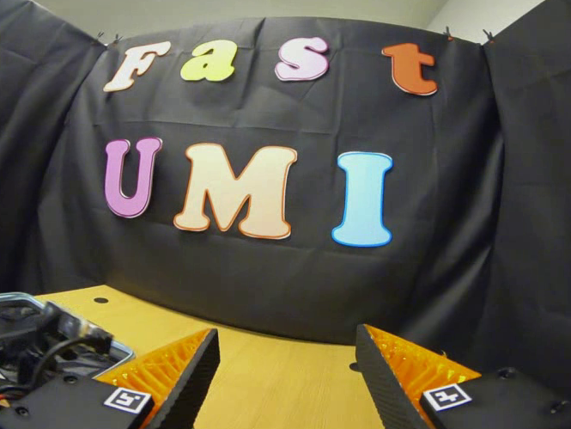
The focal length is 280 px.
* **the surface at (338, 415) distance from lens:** 0.405 meters
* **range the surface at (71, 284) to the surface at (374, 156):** 1.292 meters
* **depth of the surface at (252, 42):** 0.890 meters
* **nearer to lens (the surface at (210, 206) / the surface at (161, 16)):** the surface at (210, 206)
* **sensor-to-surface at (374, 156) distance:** 0.799 meters
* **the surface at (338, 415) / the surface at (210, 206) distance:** 0.732 meters
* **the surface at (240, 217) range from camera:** 0.829 meters
